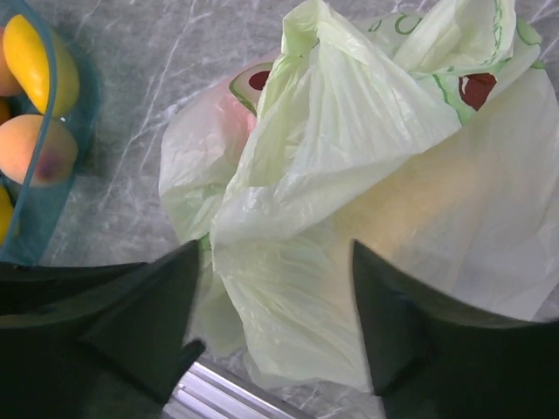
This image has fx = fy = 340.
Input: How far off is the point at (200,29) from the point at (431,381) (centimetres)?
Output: 38 centimeters
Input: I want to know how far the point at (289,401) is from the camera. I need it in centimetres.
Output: 36 centimeters
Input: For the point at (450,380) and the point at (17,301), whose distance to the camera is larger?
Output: the point at (17,301)
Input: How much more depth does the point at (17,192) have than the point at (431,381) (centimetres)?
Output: 41 centimeters
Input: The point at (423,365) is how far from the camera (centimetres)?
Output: 7 centimeters
